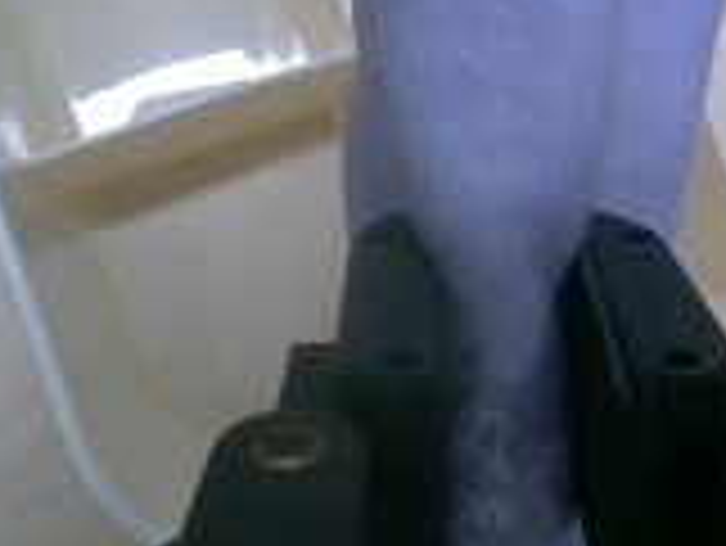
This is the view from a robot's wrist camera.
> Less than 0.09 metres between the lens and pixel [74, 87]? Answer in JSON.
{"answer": false}
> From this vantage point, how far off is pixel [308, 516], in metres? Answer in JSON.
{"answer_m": 0.063}
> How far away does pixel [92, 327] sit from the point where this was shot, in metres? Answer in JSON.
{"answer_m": 0.166}
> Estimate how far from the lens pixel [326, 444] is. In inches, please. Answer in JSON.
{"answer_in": 2.8}
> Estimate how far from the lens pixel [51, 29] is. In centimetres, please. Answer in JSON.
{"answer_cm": 19.9}
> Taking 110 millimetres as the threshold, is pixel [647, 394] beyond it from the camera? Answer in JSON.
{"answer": false}
